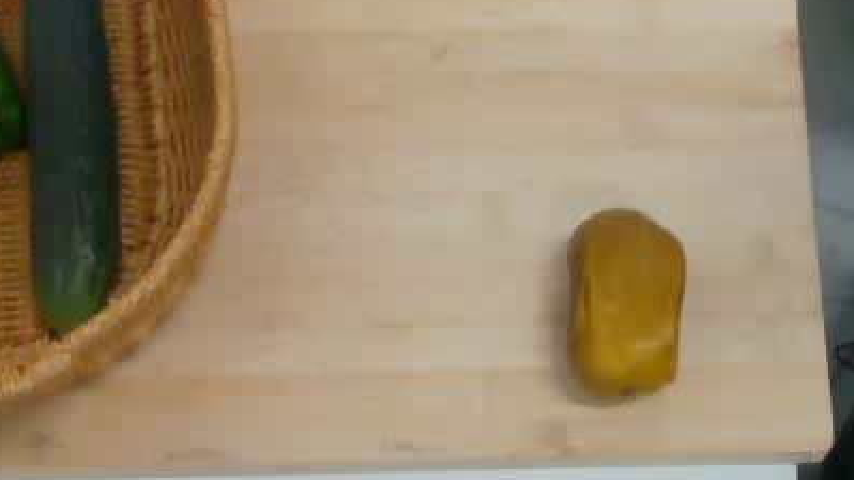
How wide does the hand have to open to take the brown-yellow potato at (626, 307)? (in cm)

Approx. 5.3 cm

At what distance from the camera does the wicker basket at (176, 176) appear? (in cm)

Approx. 64.6 cm

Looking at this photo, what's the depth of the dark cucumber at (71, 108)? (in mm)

Approx. 607 mm

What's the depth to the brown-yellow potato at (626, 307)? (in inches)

Approx. 23.3 in

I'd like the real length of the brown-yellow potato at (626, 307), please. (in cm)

Approx. 9.1 cm

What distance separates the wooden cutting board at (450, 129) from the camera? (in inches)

Approx. 26.3 in

